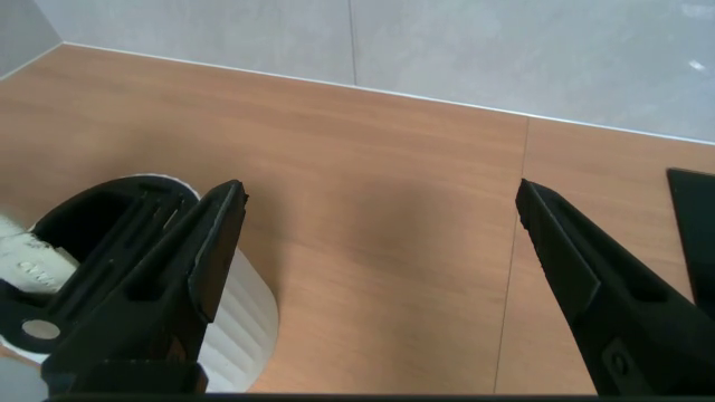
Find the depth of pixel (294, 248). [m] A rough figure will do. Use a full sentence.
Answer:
Pixel (294, 248) has a depth from the camera of 0.48 m.
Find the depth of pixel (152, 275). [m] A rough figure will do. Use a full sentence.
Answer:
Pixel (152, 275) has a depth from the camera of 0.08 m.
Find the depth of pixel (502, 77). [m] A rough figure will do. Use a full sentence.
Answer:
Pixel (502, 77) has a depth from the camera of 0.58 m.
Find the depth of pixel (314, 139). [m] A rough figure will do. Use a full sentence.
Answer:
Pixel (314, 139) has a depth from the camera of 0.61 m.
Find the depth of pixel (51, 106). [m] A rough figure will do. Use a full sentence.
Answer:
Pixel (51, 106) has a depth from the camera of 0.75 m.
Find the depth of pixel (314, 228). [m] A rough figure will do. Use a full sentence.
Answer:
Pixel (314, 228) has a depth from the camera of 0.49 m.
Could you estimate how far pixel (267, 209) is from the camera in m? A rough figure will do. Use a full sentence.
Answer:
Pixel (267, 209) sits 0.52 m from the camera.
